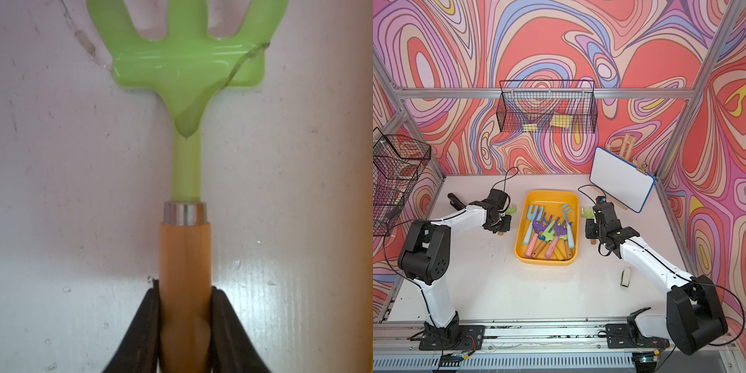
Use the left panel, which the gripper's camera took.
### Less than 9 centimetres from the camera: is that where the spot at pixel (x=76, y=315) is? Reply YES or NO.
NO.

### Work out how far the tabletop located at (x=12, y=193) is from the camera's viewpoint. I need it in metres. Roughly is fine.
0.11 metres.

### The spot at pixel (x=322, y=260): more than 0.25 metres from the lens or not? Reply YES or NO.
NO.

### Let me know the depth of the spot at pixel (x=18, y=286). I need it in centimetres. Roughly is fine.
12 centimetres.

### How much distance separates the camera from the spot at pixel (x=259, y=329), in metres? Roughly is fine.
0.12 metres.

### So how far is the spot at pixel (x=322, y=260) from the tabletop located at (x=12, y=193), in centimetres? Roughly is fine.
17 centimetres.

